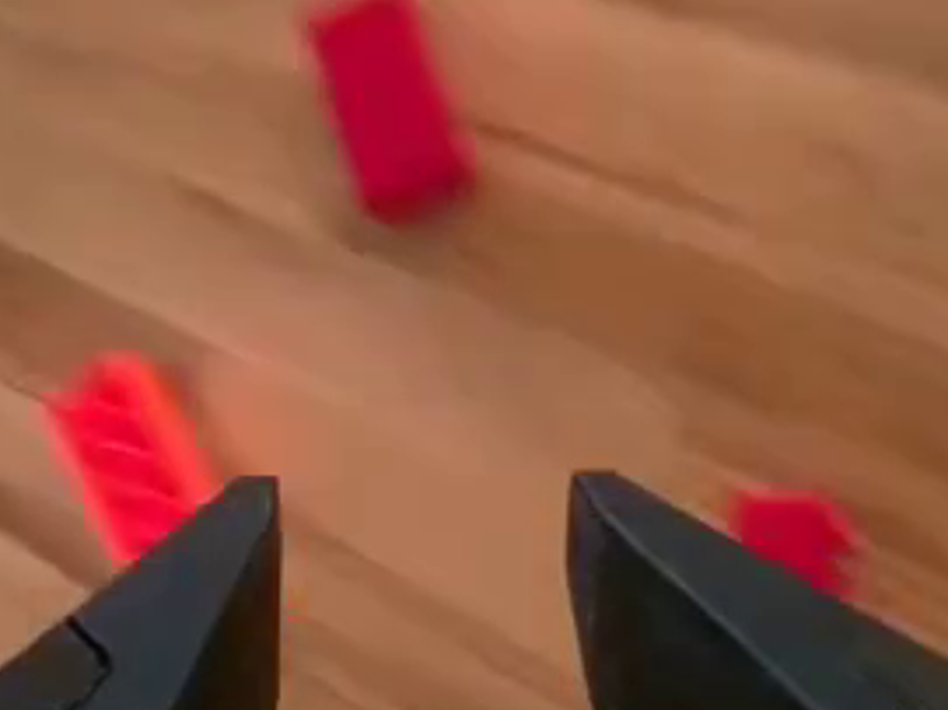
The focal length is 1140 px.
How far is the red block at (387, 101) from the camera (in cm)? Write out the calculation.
True size ≈ 3.1 cm
Edges: (336, 120), (438, 84)
Size in pixels = √((438 - 336)² + (120 - 84)²) = 108 px
Distance = focal length · true size / size in pixels = 1140 · 3.1 / 108 = 32.7 cm
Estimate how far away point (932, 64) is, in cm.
28.0
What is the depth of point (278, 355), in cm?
34.5
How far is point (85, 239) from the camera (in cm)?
38.5
